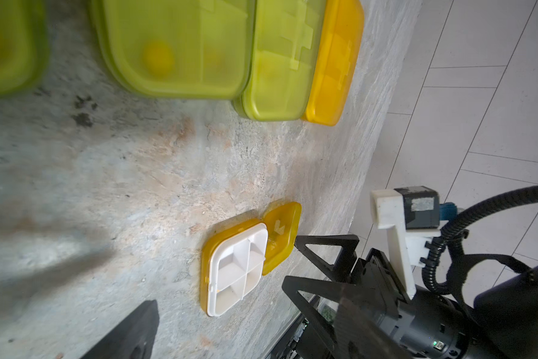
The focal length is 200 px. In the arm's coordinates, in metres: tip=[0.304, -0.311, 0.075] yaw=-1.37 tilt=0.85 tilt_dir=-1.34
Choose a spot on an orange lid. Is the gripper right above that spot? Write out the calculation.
Orange lid: pixel (342, 29)
Spot straight below the gripper: (177, 248)
Gap right in the picture ≈ 0.150 m
Gap up in the picture ≈ 0.125 m
Picture right, in the arm's axes = (cos(yaw), sin(yaw)) = (cos(-1.37), sin(-1.37)) = (0.199, -0.980)
Picture up, in the arm's axes = (-sin(yaw), cos(yaw)) = (0.980, 0.199)
Move = gap right * picture right + gap up * picture up = 0.150 * (0.199, -0.980) + 0.125 * (0.980, 0.199) = (0.152, -0.122) m
Target = tip + move = (0.304, -0.311) + (0.152, -0.122) = (0.456, -0.433) m
Length of the move = sqrt(0.152^2 + (-0.122)^2) = 0.195 m
Lined up (within 0.02 m)? 0.195 >= 0.02, so no
